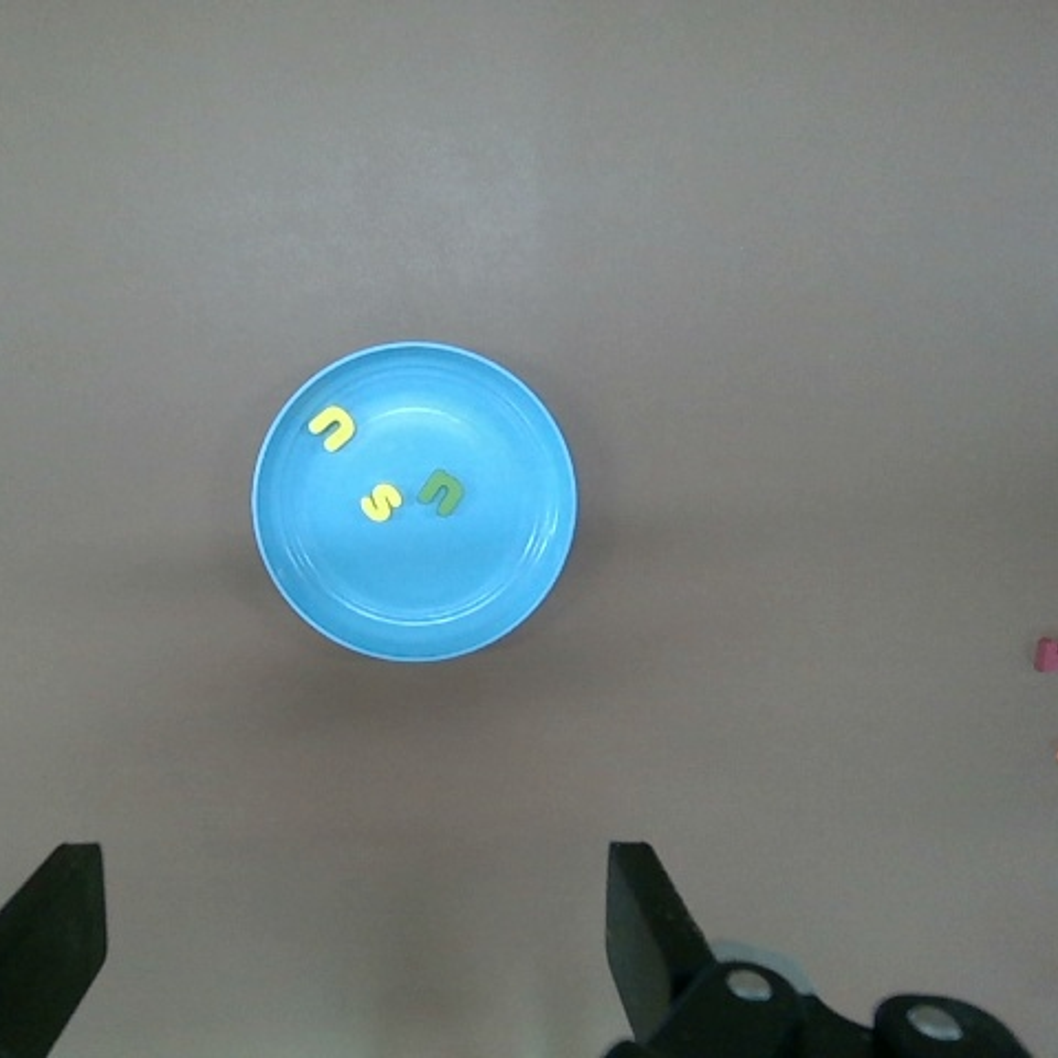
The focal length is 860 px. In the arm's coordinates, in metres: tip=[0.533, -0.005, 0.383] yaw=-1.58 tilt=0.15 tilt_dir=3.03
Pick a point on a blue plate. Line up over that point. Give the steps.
Blue plate: pixel (415, 600)
Spot straight below the gripper: (405, 495)
Offset right in the picture ≈ 0.006 m
Offset up in the picture ≈ -0.068 m
Picture right, in the arm's axes = (cos(yaw), sin(yaw)) = (cos(-1.58), sin(-1.58)) = (-0.009, -1.000)
Picture up, in the arm's axes = (-sin(yaw), cos(yaw)) = (1.000, -0.009)
Move = offset right · picture right + offset up · picture up = 0.006 · (-0.009, -1.000) + (-0.068) · (1.000, -0.009) = (-0.068, -0.005) m
Target = tip + move = (0.533, -0.005) + (-0.068, -0.005) = (0.465, -0.010) m
Distance to move = √((-0.068)² + (-0.005)²) = 0.068 m
Already lined up (within 0.02 m)? 0.068 ≥ 0.02, so no
